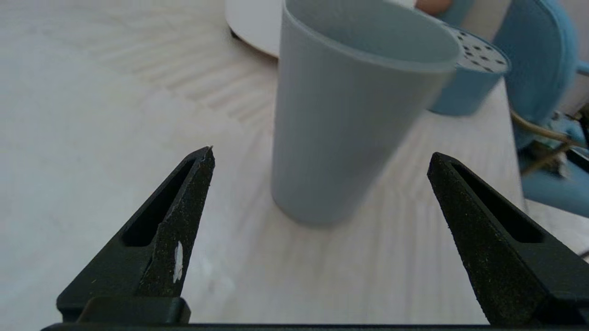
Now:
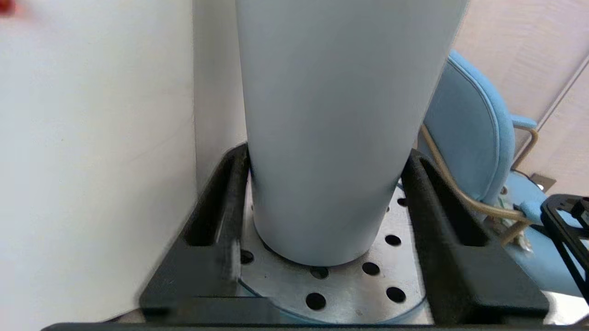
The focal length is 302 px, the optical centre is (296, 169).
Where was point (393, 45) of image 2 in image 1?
out of view
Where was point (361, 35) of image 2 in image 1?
out of view
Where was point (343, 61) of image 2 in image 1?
out of view
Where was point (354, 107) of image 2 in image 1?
out of view
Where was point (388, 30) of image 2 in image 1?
out of view
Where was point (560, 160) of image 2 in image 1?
out of view
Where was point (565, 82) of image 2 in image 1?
out of view
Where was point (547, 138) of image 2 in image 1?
out of view
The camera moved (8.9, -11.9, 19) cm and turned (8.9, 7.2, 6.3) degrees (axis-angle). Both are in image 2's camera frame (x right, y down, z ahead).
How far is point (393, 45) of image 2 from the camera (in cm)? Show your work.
Same point in image 1: out of view, so can't triangulate
Depth by eye ~ 7.0 cm
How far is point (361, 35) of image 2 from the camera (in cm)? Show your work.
Same point in image 1: out of view, so can't triangulate
Depth by eye ~ 6.8 cm
